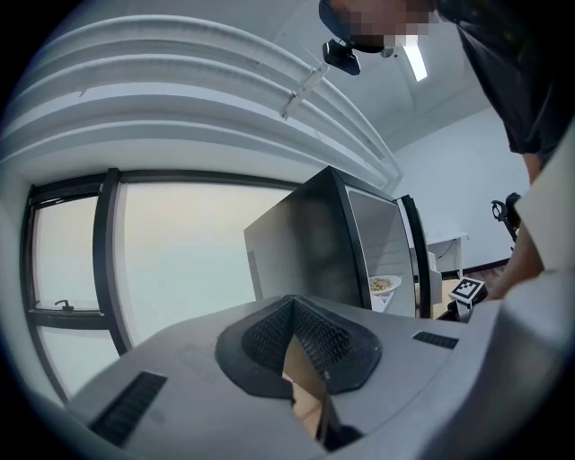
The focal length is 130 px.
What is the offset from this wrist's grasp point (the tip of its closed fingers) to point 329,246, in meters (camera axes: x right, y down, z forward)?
(0.041, -0.032, 0.052)

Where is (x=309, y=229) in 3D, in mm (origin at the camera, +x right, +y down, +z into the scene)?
(28, 0, 186)

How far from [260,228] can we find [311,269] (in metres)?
0.172

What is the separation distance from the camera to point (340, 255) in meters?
0.151

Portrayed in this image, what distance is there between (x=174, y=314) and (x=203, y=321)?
888 mm

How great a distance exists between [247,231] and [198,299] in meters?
0.639

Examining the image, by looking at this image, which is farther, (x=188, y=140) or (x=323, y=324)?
(x=188, y=140)

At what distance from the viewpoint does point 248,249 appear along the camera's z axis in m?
0.388

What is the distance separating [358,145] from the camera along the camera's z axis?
117.5cm

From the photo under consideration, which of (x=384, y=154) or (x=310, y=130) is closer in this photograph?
(x=310, y=130)

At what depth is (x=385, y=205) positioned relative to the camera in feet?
1.051

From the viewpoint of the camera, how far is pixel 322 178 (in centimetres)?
16.3

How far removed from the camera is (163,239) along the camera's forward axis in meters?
0.631

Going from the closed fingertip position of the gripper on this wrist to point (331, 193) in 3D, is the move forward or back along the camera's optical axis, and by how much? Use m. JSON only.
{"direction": "forward", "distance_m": 0.045}

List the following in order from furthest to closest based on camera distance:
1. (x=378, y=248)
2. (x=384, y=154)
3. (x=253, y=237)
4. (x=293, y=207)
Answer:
(x=384, y=154), (x=378, y=248), (x=253, y=237), (x=293, y=207)

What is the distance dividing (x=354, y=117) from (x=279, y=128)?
0.591m

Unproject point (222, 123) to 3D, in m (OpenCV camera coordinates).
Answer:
(-0.427, -0.678, 0.686)

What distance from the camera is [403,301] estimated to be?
360 mm

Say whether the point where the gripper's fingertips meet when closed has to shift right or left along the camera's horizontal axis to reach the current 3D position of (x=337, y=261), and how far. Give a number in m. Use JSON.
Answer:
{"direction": "right", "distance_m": 0.049}

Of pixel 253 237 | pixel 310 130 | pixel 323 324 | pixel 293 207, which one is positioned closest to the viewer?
pixel 323 324

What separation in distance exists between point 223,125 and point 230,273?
0.956m

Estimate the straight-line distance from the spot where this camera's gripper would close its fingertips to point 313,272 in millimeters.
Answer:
81

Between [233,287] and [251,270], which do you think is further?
[233,287]

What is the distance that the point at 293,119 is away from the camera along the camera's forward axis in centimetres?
82.0

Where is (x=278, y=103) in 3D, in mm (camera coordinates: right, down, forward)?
(-68, -765, 649)

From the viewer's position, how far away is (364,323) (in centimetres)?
6.1

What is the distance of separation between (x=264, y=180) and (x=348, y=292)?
3.709ft
